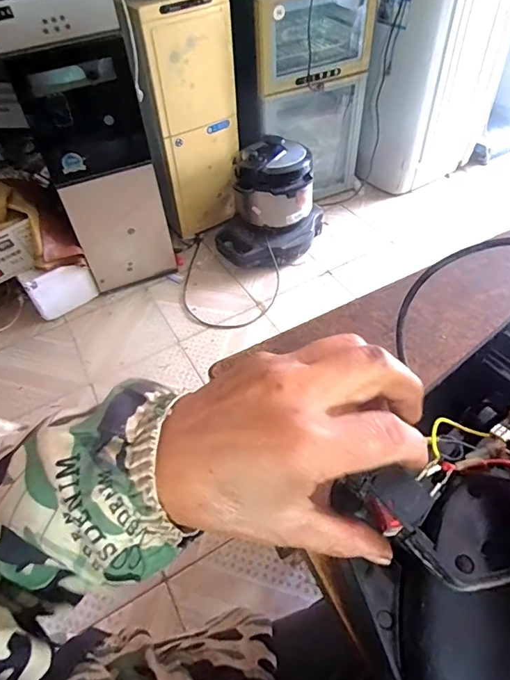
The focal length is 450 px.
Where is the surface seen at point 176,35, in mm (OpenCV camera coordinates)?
(-229, -891, 1208)

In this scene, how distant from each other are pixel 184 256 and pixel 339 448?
1606 millimetres

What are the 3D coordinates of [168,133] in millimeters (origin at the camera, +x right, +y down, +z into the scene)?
(-287, -690, 1409)

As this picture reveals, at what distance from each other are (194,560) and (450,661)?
0.980 m

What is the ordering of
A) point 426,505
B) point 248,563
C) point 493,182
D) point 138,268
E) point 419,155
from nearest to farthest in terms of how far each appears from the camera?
point 426,505, point 248,563, point 138,268, point 419,155, point 493,182

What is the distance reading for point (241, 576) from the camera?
3.581 feet

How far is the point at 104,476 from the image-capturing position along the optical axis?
0.228m

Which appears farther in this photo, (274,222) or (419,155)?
(419,155)

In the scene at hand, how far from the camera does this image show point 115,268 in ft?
4.977

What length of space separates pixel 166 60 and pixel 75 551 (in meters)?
1.379

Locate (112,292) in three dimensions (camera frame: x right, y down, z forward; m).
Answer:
(-0.521, -0.177, 1.589)

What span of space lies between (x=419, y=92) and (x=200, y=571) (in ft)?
5.600

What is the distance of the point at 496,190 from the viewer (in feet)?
6.632

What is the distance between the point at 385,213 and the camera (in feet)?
6.315

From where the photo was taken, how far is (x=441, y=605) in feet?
0.765

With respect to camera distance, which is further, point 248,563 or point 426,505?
point 248,563

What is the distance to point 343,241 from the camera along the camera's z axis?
1.774m

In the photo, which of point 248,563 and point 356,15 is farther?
point 356,15

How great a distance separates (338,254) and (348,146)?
0.520 m

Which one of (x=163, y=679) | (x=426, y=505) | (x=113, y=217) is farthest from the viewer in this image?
(x=113, y=217)

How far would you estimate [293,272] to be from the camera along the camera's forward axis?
64.43 inches

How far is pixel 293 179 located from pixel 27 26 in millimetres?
840

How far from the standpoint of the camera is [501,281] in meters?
0.475
